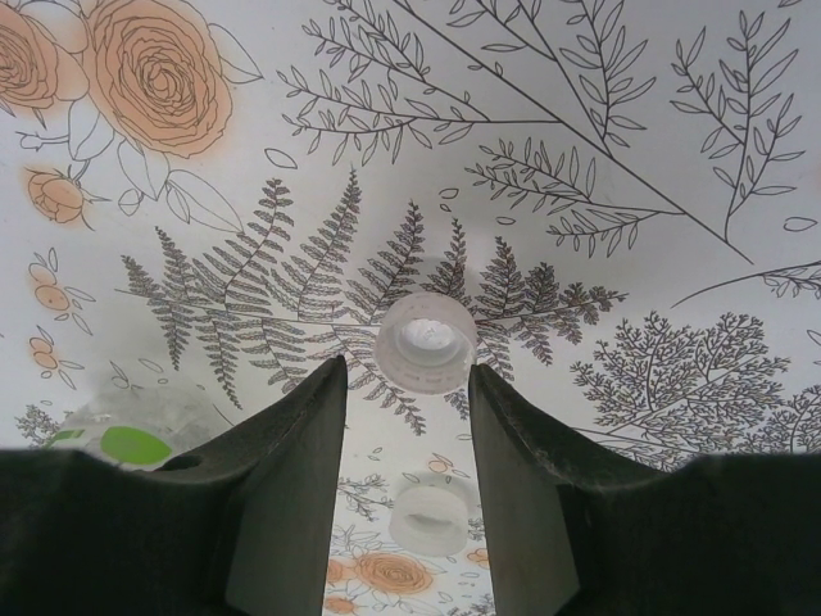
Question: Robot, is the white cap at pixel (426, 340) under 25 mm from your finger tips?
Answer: yes

